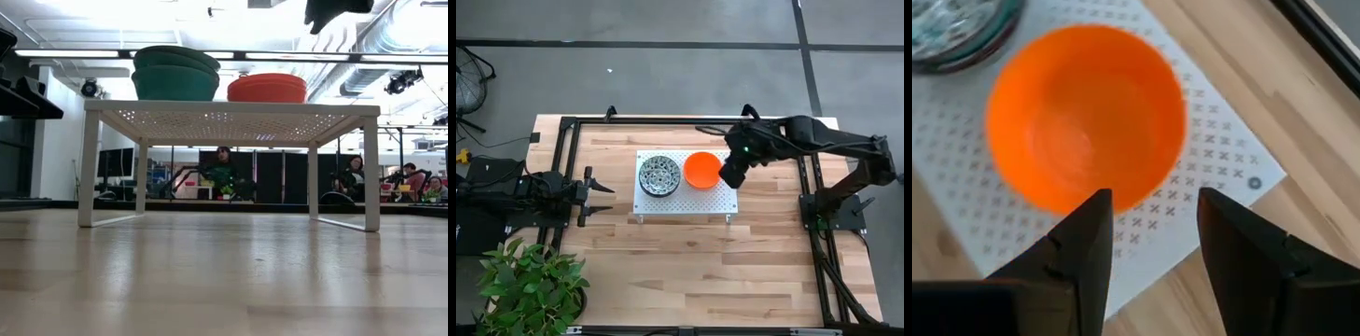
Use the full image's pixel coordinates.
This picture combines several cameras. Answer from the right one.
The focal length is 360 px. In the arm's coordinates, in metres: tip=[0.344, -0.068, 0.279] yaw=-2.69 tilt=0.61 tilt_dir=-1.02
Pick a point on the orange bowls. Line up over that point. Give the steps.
Orange bowls: at (1084, 122)
Spot straight below the gripper: (1155, 221)
Error right in the image ≈ -0.048 m
Error up in the image ≈ 0.067 m
Image right, in the arm's axes = (cos(yaw), sin(yaw)) = (cos(-2.69), sin(-2.69)) = (-0.900, -0.436)
Image up, in the arm's axes = (-sin(yaw), cos(yaw)) = (0.436, -0.900)
Move = error right · image right + error up · image up = -0.048 · (-0.900, -0.436) + 0.067 · (0.436, -0.900) = (0.072, -0.039) m
Goal = tip + move = (0.344, -0.068) + (0.072, -0.039) = (0.416, -0.107) m
Distance to move = √(0.072² + (-0.039)²) = 0.082 m
Lined up before the move (within 0.02 m)? 0.082 ≥ 0.02, so no
